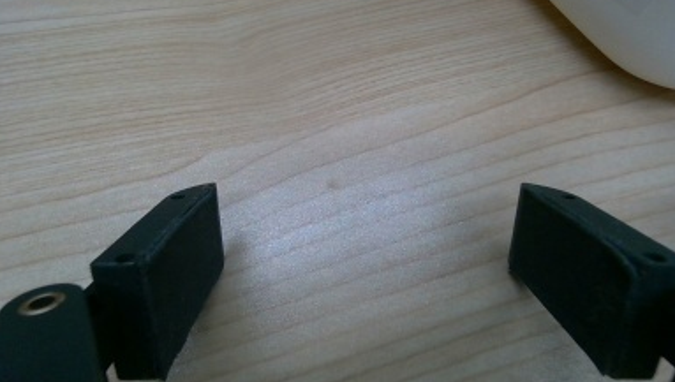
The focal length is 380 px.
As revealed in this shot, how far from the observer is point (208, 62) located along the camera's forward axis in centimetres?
13.5

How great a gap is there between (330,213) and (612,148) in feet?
0.297

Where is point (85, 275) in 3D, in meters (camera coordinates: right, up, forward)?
(-0.066, -0.022, 0.099)

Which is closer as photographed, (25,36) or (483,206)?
(483,206)

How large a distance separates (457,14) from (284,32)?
0.067 meters

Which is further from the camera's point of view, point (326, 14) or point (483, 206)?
point (326, 14)

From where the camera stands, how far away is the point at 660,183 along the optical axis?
11.4 centimetres

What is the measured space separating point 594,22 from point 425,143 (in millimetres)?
70

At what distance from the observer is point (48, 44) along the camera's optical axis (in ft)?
0.452

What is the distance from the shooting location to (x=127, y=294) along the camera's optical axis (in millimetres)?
61

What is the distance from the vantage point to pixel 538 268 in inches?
3.19

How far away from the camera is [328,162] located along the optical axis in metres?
0.116

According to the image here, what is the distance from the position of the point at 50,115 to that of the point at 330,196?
0.318 ft

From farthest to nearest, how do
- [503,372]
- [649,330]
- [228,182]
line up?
[228,182] > [503,372] > [649,330]

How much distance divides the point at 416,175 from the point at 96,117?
10.5 centimetres

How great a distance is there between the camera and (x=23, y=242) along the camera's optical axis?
10.2cm

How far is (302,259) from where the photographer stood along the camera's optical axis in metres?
0.102

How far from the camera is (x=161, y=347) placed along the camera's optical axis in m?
0.065

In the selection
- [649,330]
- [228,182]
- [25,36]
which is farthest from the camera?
[25,36]

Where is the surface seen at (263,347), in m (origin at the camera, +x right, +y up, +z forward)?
(-0.018, -0.038, 0.092)

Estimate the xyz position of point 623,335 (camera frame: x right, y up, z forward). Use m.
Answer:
(0.046, -0.023, 0.063)

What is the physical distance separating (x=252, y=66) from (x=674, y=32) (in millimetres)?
127

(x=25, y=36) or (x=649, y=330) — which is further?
(x=25, y=36)
